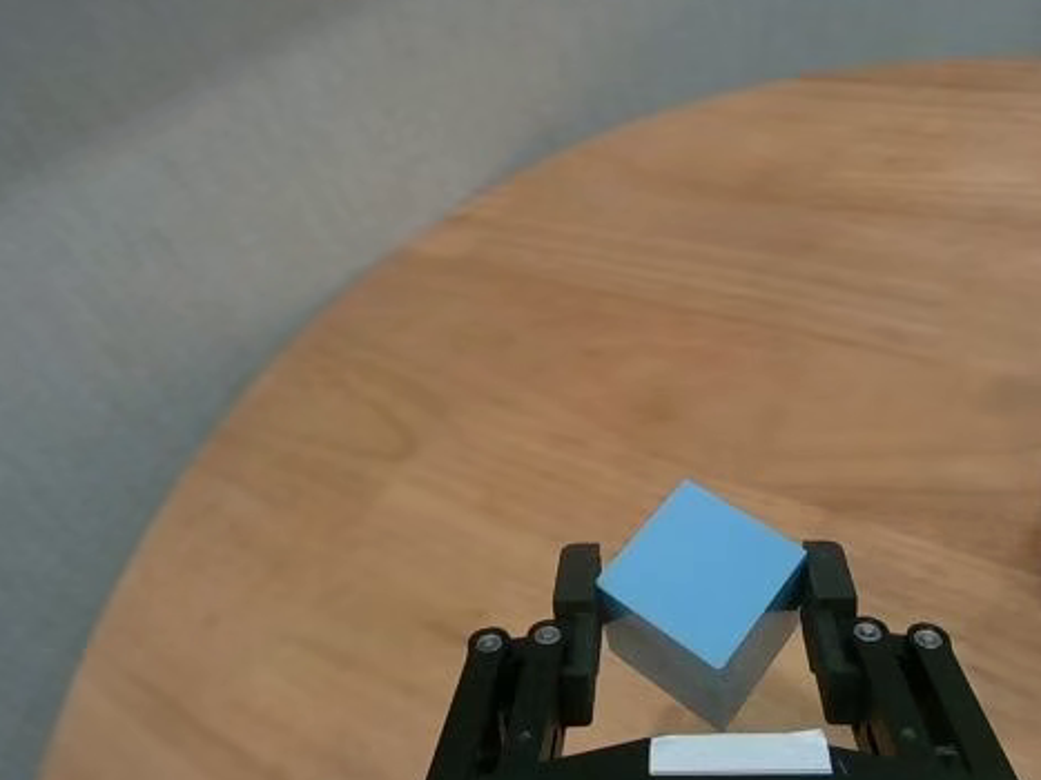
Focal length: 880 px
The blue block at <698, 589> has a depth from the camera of 160 mm.
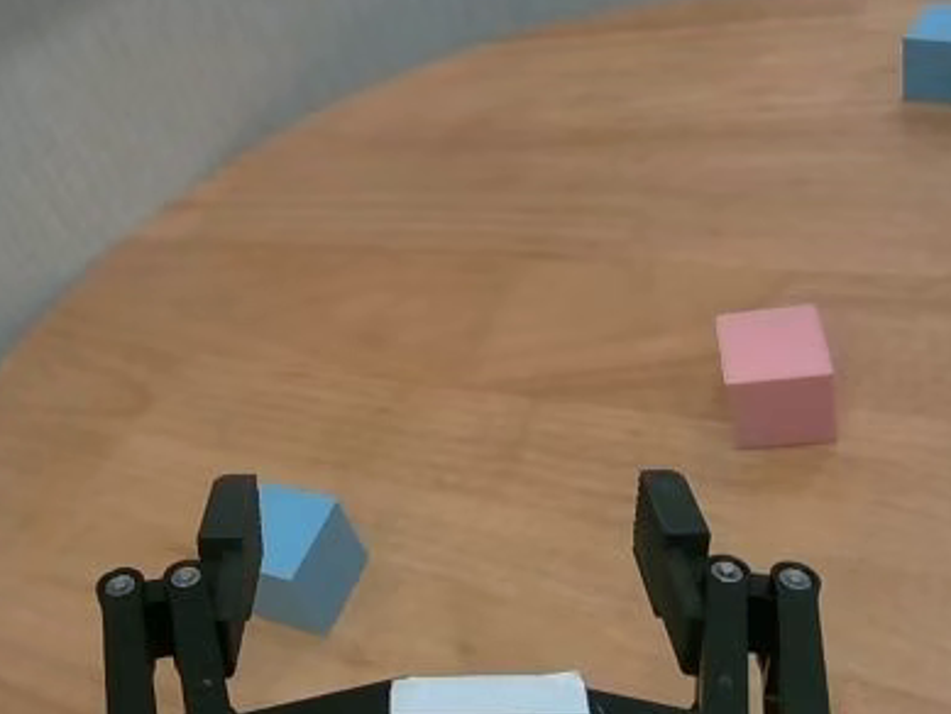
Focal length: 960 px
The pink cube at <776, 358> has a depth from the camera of 282 mm.
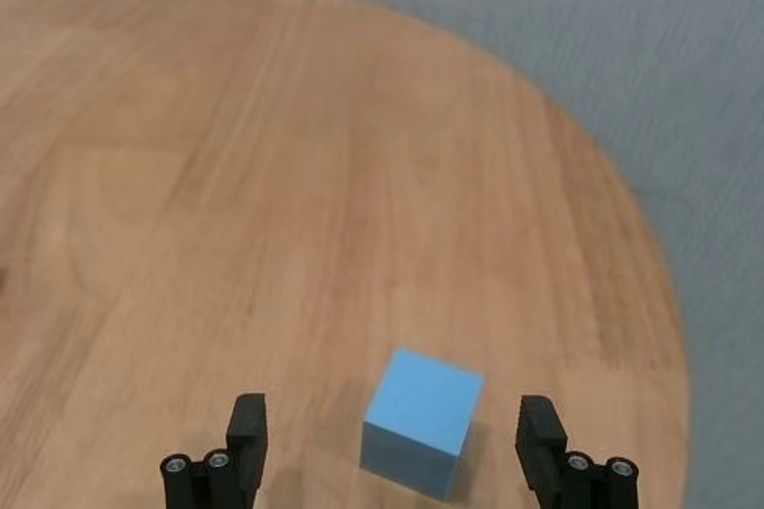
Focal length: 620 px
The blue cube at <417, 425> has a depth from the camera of 181 mm.
